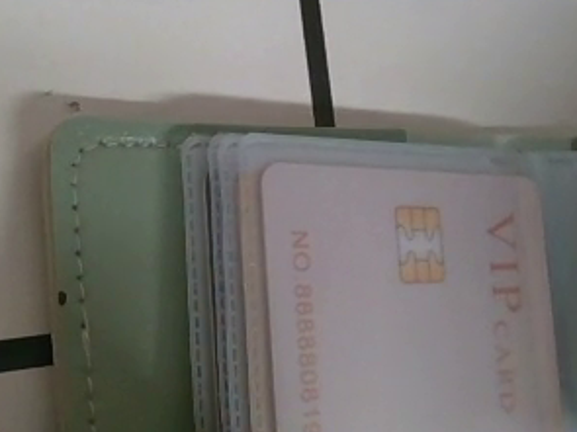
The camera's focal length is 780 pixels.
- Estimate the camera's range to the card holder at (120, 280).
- Approx. 10.1 cm
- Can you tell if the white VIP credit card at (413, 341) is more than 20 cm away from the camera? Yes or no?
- No
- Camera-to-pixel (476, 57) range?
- Approx. 14.4 cm
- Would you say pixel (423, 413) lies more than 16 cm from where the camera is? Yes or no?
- No
